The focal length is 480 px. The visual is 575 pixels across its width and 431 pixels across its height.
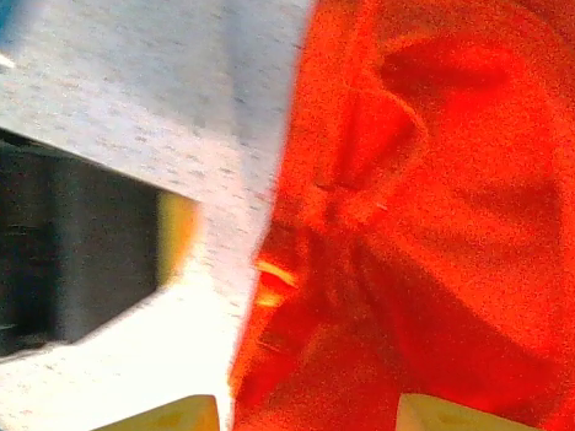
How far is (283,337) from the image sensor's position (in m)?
0.207

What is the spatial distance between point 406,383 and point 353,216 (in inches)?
2.96

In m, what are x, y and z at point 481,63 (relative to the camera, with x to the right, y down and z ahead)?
(0.068, -0.054, 0.170)

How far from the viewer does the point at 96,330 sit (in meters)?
0.154

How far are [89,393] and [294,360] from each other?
21.3 centimetres

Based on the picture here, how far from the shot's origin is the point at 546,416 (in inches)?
6.17

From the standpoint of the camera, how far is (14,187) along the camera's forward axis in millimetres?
130

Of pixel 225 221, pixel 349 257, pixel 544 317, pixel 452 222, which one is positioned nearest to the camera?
pixel 544 317

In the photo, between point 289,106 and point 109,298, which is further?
point 289,106

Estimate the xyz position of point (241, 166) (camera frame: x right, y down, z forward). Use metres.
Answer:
(-0.024, -0.026, 0.256)

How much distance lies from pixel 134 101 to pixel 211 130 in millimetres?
53

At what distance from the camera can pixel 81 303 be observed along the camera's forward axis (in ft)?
0.482

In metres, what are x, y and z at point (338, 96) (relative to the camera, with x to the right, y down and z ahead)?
(0.022, -0.051, 0.207)

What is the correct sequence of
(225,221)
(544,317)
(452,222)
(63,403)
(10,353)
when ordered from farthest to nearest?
(63,403) > (225,221) > (452,222) > (544,317) > (10,353)

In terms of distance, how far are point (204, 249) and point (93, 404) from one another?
0.156 metres

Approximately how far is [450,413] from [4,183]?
0.375 feet

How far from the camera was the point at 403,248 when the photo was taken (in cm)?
21.0

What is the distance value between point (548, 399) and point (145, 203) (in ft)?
0.503

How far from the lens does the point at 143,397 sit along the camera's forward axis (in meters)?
0.313

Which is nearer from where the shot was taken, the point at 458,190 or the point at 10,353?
the point at 10,353

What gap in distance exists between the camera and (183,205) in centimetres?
16.9

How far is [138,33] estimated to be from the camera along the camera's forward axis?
26.9 centimetres

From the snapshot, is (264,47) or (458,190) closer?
(458,190)
